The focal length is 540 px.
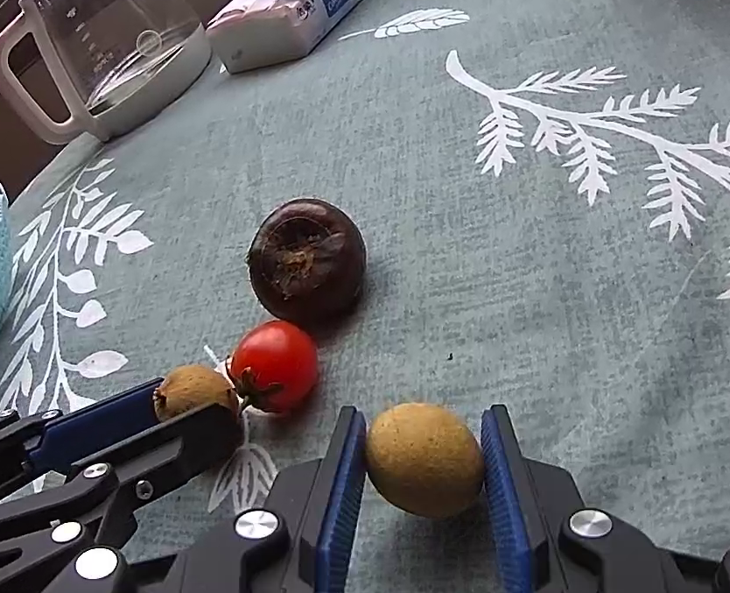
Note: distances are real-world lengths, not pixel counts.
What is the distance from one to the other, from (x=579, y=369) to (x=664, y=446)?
3.2 centimetres

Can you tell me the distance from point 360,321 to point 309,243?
3.1 centimetres

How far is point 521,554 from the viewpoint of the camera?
71 millimetres

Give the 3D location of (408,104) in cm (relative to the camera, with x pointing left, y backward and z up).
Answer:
(-2.0, -25.1, 9.4)

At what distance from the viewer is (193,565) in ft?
0.227

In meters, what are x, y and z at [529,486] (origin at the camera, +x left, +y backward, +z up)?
(-0.028, -0.087, -0.033)

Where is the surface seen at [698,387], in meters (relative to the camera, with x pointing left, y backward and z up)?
(-0.081, -0.113, -0.023)

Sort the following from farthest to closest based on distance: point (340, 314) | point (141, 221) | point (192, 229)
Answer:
1. point (141, 221)
2. point (192, 229)
3. point (340, 314)

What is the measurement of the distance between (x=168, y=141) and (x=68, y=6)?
20.8 cm

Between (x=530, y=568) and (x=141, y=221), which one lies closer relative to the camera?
(x=530, y=568)

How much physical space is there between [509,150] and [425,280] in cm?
6.6

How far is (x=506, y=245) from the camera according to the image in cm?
17.0

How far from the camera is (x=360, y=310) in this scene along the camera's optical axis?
0.180 meters

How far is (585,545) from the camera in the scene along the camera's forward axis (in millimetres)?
69

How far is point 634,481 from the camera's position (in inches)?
4.23

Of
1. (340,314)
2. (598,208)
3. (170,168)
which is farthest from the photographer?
(170,168)

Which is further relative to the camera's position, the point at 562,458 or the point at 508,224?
the point at 508,224

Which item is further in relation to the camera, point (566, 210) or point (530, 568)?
point (566, 210)

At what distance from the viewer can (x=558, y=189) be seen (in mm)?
173

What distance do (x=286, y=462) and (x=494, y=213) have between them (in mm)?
108

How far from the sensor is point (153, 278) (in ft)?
0.836

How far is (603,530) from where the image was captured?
0.071 m

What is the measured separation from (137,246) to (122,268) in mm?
15
